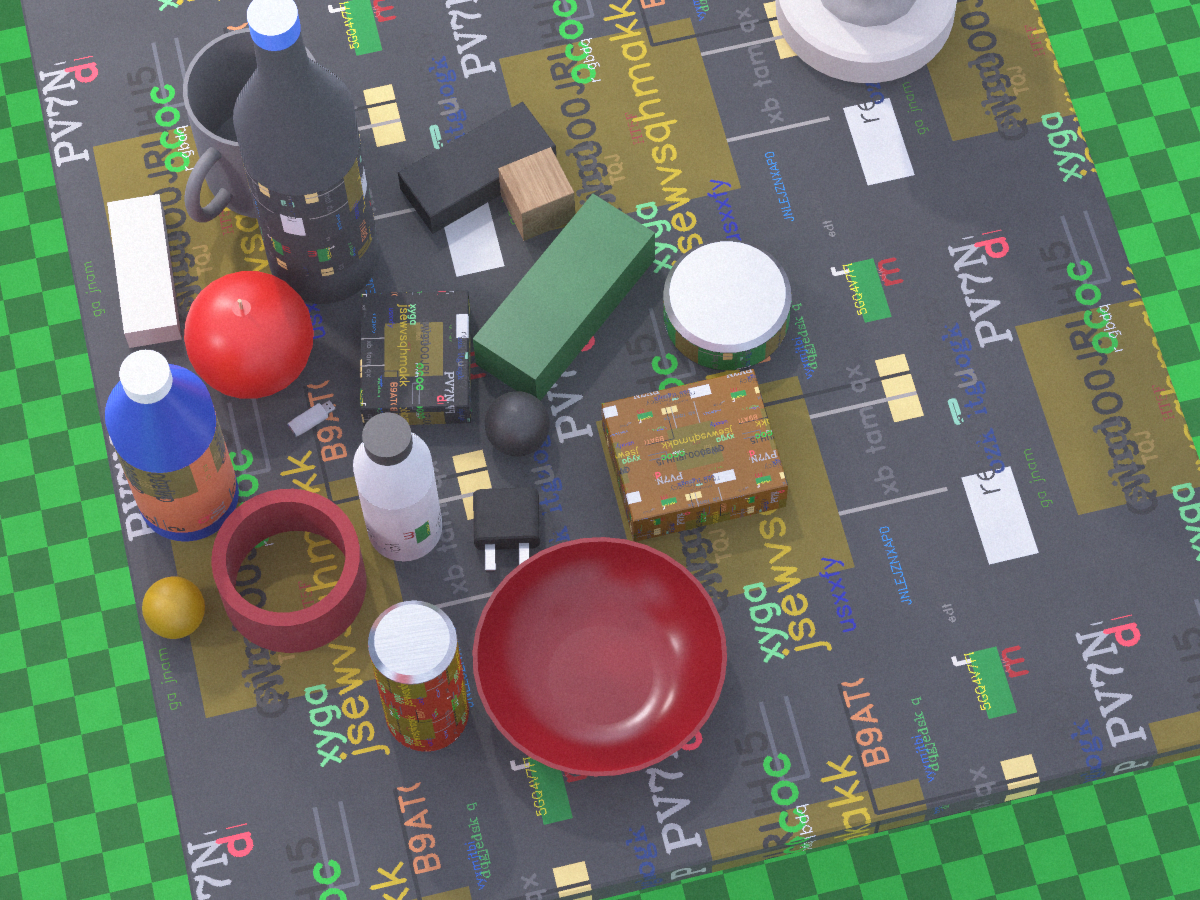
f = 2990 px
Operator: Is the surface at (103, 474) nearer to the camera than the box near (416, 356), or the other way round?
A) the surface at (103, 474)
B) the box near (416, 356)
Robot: B) the box near (416, 356)
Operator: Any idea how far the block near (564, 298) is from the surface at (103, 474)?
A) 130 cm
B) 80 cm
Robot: B) 80 cm
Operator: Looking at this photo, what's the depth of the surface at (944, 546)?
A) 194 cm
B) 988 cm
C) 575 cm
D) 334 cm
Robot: A) 194 cm
